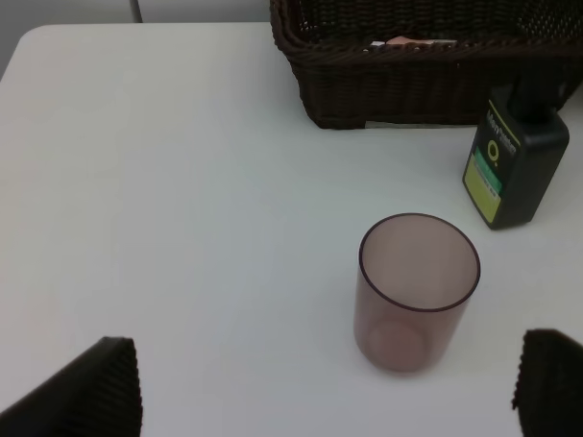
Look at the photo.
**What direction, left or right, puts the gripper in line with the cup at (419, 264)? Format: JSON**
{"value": "right"}

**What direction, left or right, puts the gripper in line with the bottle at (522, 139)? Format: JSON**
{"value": "right"}

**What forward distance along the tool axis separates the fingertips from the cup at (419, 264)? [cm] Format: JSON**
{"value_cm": 23}

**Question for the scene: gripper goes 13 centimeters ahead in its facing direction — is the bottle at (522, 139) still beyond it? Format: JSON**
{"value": true}

